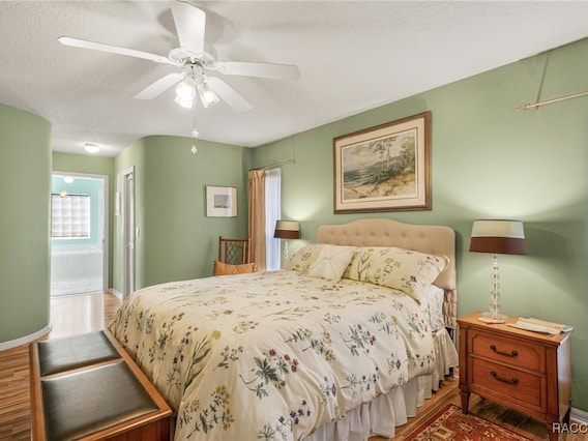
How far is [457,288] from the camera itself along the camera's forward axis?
276 centimetres

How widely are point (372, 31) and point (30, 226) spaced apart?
414 centimetres

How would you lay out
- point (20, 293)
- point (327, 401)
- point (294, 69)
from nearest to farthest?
point (327, 401), point (294, 69), point (20, 293)

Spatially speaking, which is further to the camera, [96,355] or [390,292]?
[390,292]

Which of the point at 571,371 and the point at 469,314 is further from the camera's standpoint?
the point at 469,314

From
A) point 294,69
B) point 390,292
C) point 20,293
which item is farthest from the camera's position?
point 20,293

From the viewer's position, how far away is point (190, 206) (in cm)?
479

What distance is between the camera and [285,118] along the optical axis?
3.85 metres

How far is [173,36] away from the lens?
2.13 m

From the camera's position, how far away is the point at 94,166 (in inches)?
234

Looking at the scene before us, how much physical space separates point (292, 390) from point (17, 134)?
406cm

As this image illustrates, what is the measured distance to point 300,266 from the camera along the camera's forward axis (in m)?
3.40

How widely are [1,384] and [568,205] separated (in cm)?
460

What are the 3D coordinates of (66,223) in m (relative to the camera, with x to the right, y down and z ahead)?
(-5.53, 0.06, 7.82)

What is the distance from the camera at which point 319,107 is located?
3.46 metres

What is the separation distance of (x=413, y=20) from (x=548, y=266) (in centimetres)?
194

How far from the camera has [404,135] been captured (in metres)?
3.18

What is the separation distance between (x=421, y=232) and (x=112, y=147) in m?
5.02

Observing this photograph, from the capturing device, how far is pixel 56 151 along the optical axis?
18.2ft

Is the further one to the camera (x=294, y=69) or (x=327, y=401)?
(x=294, y=69)

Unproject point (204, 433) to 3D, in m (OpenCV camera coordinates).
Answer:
(-0.37, 0.88, 1.32)

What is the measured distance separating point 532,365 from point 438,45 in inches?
85.8

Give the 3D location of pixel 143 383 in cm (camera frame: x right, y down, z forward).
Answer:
(-78, 84, 165)
